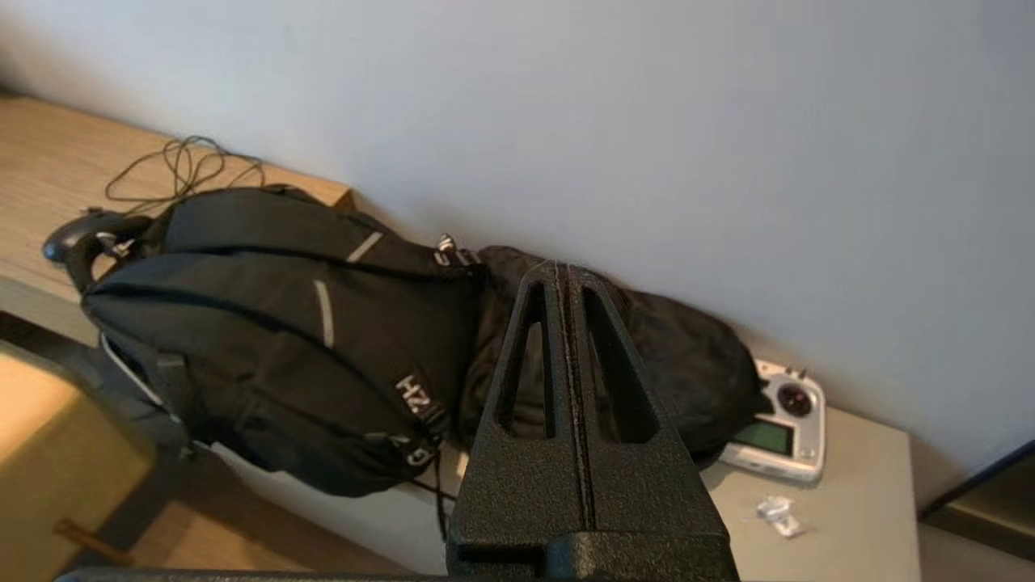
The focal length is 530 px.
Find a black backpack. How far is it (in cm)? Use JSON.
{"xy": [285, 320], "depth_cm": 53.4}
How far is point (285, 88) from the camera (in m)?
0.739
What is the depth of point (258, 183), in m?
0.844
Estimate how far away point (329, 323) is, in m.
0.545
